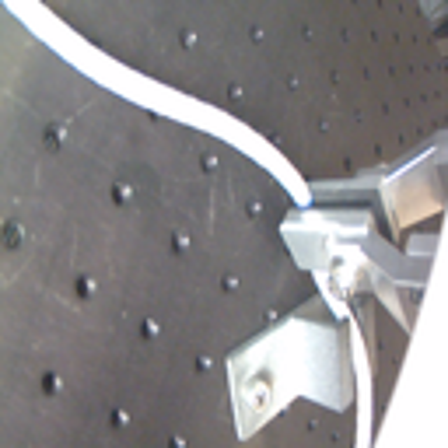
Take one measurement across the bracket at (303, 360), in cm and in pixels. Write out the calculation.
Real span: about 4.8 cm
Edges: (228, 383), (349, 347)
Apparent span = sqrt((349 - 228)^2 + (383 - 347)^2) = 126 px
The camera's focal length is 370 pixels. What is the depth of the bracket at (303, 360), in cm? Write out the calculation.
Distance from the camera = focal length * real span / apparent span = 370 * 4.8 / 126 = 14.1 cm
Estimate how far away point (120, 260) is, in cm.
11.2
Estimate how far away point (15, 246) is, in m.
0.09
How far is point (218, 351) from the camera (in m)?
0.14
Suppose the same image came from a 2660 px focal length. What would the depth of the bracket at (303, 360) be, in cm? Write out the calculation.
Distance from the camera = focal length * real span / apparent span = 2660 * 4.8 / 126 = 101.3 cm
